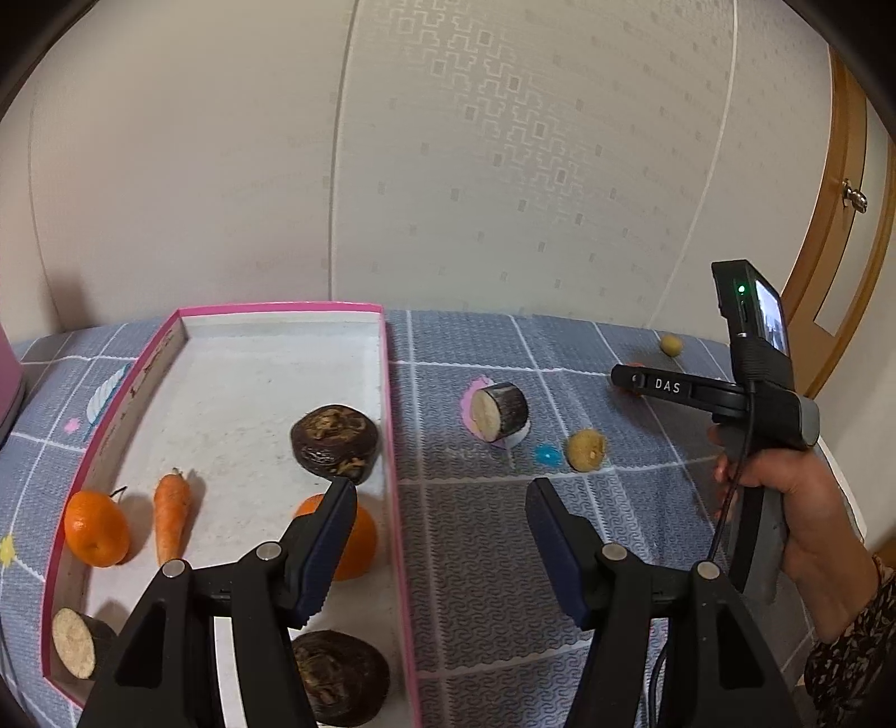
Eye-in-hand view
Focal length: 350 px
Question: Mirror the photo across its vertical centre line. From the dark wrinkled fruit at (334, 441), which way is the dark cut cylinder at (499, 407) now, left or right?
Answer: Left.

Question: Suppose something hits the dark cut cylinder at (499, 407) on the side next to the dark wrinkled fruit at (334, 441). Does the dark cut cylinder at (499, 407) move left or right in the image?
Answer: Right.

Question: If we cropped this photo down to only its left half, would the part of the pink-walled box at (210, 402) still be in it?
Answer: Yes.

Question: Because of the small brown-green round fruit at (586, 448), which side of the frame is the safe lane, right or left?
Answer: Left.

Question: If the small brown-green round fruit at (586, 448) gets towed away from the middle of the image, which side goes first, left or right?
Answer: Right.

